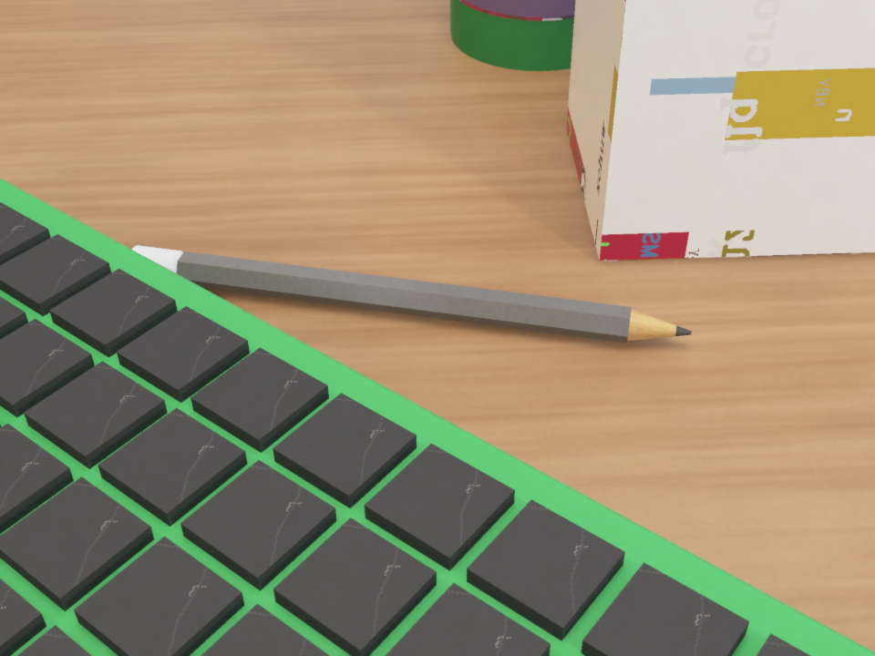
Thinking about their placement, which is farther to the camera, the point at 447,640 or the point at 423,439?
the point at 423,439

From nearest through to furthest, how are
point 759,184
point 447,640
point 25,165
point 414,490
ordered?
1. point 447,640
2. point 414,490
3. point 759,184
4. point 25,165

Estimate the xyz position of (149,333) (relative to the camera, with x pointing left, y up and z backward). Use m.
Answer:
(0.051, -0.001, -0.191)

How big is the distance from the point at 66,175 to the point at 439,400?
122 millimetres

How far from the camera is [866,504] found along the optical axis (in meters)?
0.181

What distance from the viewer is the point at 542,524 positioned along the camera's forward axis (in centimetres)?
15.7

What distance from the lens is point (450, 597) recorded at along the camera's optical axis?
147mm

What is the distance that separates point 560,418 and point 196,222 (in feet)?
0.332

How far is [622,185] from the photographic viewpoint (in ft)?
0.726

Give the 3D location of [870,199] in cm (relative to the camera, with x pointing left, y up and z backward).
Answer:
(-9.0, 2.7, -22.6)

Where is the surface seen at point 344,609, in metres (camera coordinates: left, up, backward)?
(0.013, -0.038, -0.146)

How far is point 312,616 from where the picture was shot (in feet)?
0.476

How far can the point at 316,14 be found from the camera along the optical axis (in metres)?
0.336

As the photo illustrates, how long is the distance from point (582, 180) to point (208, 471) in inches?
4.90

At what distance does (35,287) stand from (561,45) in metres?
0.163

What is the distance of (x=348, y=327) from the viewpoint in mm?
218

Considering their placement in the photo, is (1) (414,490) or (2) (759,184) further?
(2) (759,184)

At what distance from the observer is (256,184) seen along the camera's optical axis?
260mm

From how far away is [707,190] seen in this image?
22.3 cm

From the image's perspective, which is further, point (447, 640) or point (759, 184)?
point (759, 184)

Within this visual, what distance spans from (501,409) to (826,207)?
0.085 m

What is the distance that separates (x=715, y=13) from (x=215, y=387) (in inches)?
4.43

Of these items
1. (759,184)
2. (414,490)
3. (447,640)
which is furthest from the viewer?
(759,184)
